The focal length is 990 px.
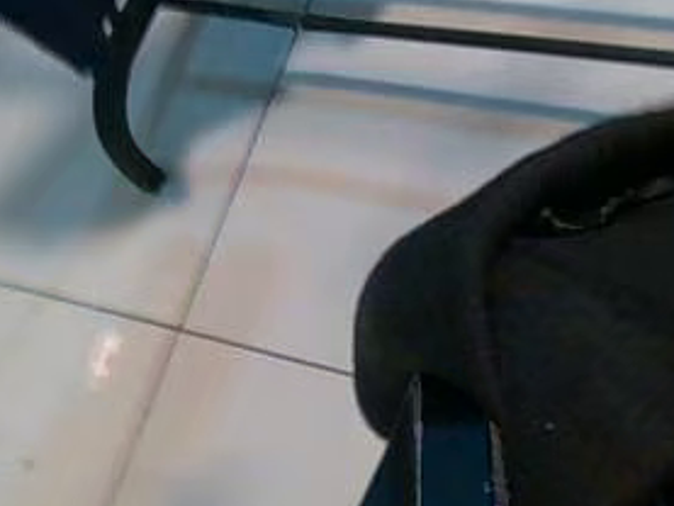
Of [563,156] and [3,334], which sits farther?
[3,334]

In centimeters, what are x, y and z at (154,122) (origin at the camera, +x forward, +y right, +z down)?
(100.5, -18.0, -13.0)

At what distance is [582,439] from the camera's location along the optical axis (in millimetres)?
79

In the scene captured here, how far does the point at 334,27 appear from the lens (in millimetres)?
971

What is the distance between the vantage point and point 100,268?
96.2cm

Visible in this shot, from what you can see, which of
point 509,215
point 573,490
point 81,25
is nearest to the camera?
point 573,490

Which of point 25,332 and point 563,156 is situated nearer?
point 563,156

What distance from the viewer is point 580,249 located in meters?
0.102

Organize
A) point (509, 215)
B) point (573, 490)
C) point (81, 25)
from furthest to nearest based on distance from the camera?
point (81, 25) > point (509, 215) > point (573, 490)

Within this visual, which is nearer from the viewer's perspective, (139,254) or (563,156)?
(563,156)

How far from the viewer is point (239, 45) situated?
39.51 inches

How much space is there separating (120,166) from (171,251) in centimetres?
9.1

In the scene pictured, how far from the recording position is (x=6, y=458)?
0.920 meters

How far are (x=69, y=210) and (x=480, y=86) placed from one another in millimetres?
421

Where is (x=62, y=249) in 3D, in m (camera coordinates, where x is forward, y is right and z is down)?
(0.986, -0.264, -0.004)

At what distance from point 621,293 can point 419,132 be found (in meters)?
0.810

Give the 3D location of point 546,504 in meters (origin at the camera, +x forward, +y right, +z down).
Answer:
(0.076, 0.016, 0.020)

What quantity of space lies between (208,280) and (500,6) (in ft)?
1.215

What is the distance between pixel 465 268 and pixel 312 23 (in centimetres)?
91.8

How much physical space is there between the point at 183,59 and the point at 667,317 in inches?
38.32

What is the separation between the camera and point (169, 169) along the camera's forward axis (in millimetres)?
977

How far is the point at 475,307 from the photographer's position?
0.088 metres

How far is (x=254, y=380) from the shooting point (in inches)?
33.99
